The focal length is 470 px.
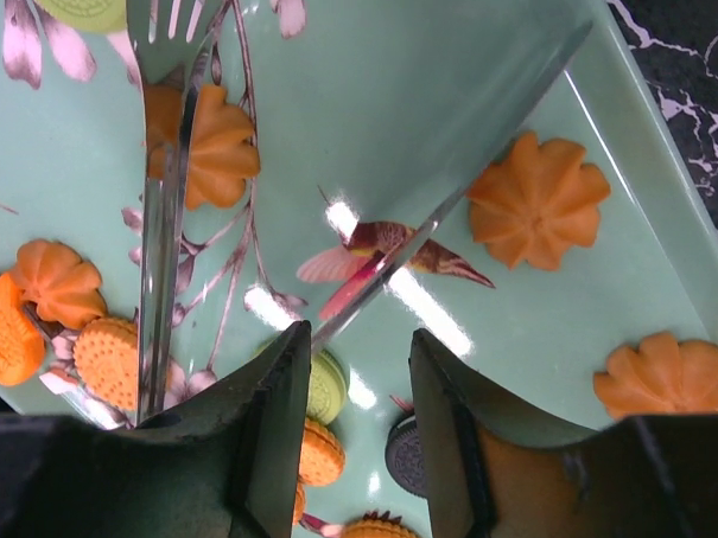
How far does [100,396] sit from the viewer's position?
22.5 centimetres

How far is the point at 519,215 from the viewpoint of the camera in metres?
0.141

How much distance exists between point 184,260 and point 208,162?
0.162 feet

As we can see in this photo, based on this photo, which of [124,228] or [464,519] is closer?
[464,519]

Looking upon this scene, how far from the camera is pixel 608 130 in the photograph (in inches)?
5.32

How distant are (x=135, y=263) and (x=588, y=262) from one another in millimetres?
177

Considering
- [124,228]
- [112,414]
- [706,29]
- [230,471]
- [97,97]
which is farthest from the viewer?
[112,414]

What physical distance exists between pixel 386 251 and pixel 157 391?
5.25 inches

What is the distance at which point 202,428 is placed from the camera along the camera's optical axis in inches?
2.80

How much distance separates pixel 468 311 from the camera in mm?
172

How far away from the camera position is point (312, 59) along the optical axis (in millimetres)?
147

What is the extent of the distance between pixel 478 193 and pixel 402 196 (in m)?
0.026

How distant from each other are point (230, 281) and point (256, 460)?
0.119 metres

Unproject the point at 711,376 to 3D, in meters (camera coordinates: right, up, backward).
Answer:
(0.118, -0.036, -0.152)

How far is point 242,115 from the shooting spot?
15.8 cm

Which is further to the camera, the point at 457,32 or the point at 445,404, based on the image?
the point at 457,32

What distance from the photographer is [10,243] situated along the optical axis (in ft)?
0.693

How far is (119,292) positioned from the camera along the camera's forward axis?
20.7 cm

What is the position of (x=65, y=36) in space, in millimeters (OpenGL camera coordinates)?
(-102, 81, -162)

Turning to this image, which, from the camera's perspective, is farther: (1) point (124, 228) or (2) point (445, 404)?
(1) point (124, 228)

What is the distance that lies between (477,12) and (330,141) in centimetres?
5.8

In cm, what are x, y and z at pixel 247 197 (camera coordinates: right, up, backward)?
(-4.1, 2.6, -17.2)

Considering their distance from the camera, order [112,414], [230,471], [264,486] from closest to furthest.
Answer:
[230,471]
[264,486]
[112,414]
